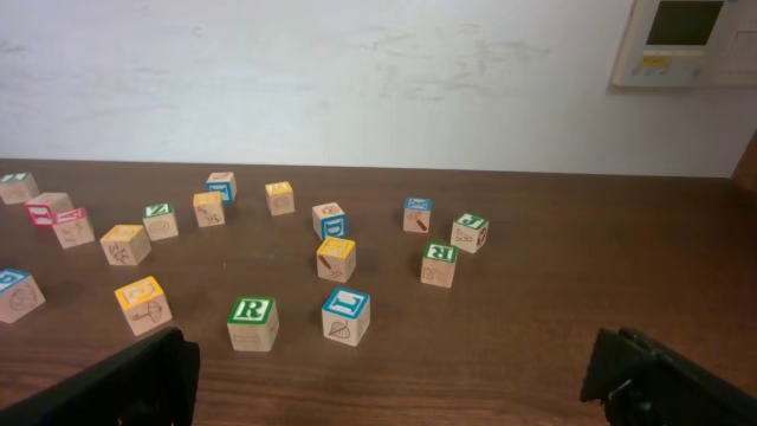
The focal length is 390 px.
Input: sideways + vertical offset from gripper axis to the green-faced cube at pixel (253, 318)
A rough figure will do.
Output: left by 9 centimeters; down by 13 centimeters
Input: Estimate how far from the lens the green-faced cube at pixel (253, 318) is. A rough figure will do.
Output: 30 centimeters
